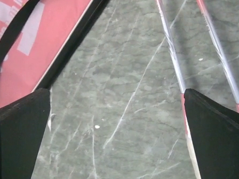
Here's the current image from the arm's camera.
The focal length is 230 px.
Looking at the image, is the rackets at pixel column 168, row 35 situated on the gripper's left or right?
That's right.
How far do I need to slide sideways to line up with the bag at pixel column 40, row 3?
That's 11.5 cm to the left.
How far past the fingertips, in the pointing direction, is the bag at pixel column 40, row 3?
19.7 cm forward.
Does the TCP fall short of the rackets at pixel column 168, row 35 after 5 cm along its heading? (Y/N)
Y
